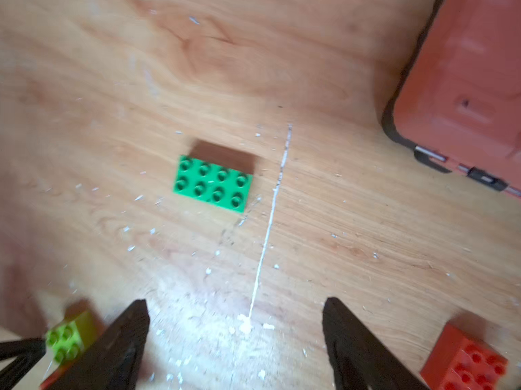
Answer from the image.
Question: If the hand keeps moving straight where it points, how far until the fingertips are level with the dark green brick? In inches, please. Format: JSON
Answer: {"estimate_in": 4.2}

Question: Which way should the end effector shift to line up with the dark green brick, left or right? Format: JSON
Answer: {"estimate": "left"}

